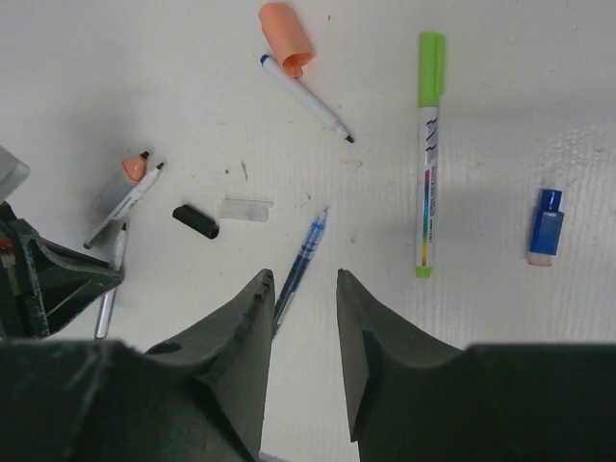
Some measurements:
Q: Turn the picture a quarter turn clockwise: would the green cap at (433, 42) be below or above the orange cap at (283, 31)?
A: Below
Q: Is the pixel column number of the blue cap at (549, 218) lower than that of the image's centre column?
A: No
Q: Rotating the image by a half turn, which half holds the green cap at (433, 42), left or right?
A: Left
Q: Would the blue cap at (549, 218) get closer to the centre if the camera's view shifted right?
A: Yes
